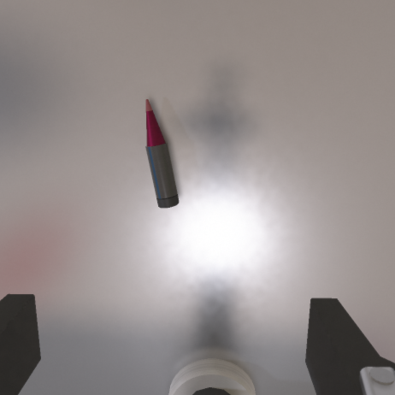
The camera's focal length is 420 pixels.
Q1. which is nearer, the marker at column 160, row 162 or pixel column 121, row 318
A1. The marker at column 160, row 162

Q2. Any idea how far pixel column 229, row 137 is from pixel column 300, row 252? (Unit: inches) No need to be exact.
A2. 5in

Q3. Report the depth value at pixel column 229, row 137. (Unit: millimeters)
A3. 360mm

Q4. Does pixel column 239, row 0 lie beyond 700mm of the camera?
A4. No

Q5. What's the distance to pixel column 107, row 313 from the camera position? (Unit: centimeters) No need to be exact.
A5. 41cm

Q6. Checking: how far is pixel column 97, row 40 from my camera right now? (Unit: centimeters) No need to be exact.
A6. 35cm

